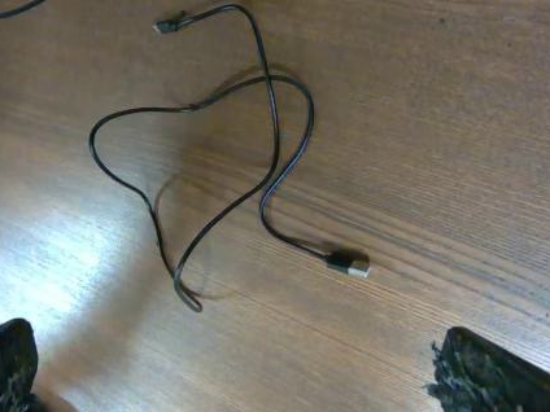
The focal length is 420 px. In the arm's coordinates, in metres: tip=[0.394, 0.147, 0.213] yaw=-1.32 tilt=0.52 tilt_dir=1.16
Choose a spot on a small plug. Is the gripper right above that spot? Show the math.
Small plug: pixel (346, 262)
Going straight down, the gripper lands at: (374, 207)
Gap right in the picture: about -0.017 m
Gap up in the picture: about -0.040 m
Picture right, in the arm's axes = (cos(yaw), sin(yaw)) = (cos(-1.32), sin(-1.32)) = (0.248, -0.969)
Picture up, in the arm's axes = (-sin(yaw), cos(yaw)) = (0.969, 0.248)
Move = gap right * picture right + gap up * picture up = -0.017 * (0.248, -0.969) + (-0.040) * (0.969, 0.248) = (-0.043, 0.007) m
Goal = tip + move = (0.394, 0.147) + (-0.043, 0.007) = (0.351, 0.154) m
Length of the move = sqrt((-0.043)^2 + 0.007^2) = 0.044 m
Lined up (within 0.02 m)? 0.044 >= 0.02, so no
